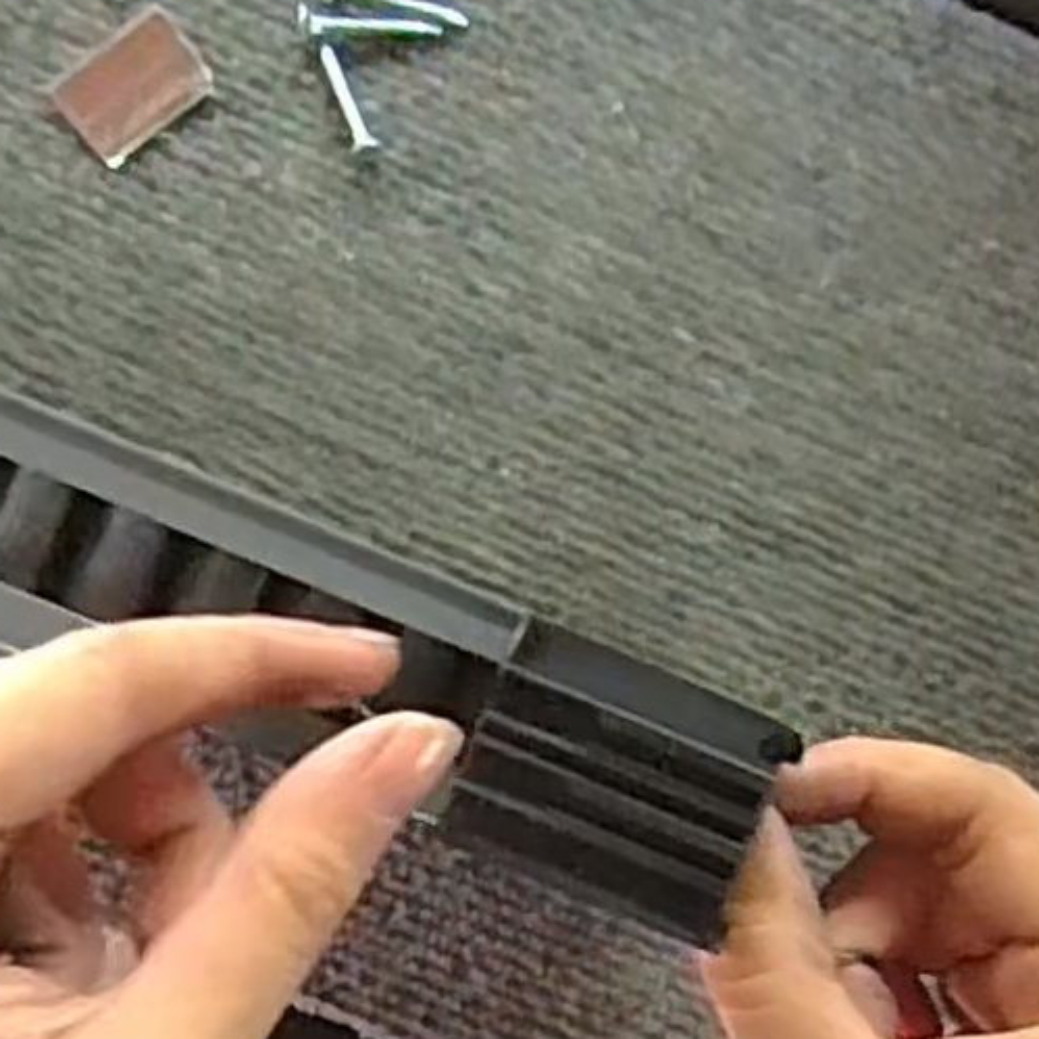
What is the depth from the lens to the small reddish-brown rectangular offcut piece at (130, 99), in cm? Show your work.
Opposite edges: (73, 137), (191, 41)
Physical span across the view ~ 3.2 cm
Span in pixels = sqrt((191 - 73)**2 + (137 - 41)**2) = 152 px
Focal length ~ 1470 px
Depth = focal length * physical span / span in pixels = 1470 * 3.2 / 152 = 30.9 cm
